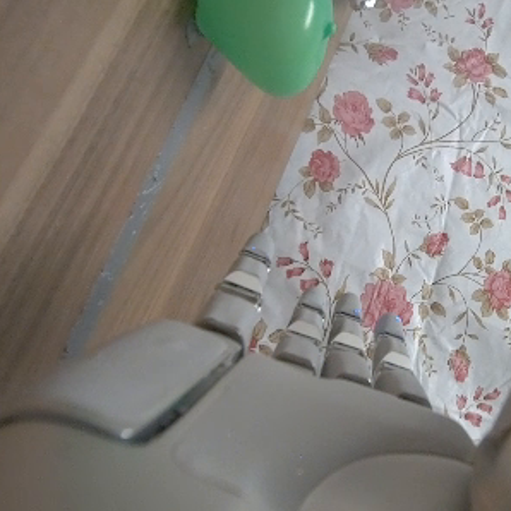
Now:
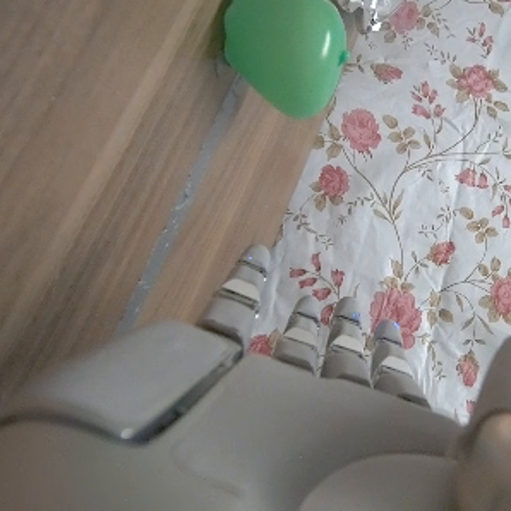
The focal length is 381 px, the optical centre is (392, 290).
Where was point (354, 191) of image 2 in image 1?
[345, 177]
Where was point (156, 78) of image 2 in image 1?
[113, 44]
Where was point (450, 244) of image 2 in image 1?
[443, 235]
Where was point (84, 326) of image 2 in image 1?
[34, 323]
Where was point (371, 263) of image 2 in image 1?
[361, 253]
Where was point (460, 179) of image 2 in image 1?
[455, 167]
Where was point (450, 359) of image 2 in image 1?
[441, 353]
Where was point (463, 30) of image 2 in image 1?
[462, 10]
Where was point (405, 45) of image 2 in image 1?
[401, 24]
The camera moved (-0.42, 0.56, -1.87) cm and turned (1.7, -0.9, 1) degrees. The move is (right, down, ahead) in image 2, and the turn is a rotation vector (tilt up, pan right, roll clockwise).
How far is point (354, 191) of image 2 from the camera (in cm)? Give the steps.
Same point in image 1: (345, 177)
Lens distortion: small, but non-square pixels can throw off triangulation
Estimated depth: about 58.1 cm
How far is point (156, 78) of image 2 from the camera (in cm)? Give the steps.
Same point in image 1: (113, 44)
Lens distortion: small, but non-square pixels can throw off triangulation
Estimated depth: about 19.7 cm
